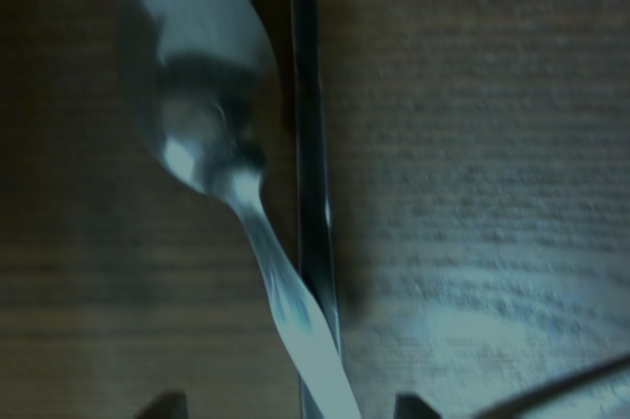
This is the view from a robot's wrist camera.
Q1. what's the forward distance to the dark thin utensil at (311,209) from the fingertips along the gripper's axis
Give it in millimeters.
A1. Projected onto the approach axis, the distance from the fingertips to the dark thin utensil at (311,209) comes to 19 mm.

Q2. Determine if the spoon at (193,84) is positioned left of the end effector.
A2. Yes.

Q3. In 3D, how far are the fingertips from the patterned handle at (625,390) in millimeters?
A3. The gap between the jaw tips and the patterned handle at (625,390) is about 90 mm.

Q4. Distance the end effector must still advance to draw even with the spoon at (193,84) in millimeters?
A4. To be level with the spoon at (193,84), the gripper must still advance 17 mm.

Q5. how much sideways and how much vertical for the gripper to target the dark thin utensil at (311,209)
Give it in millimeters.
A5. To line the gripper up with the dark thin utensil at (311,209), it should move 5 mm to the right and 39 mm up.

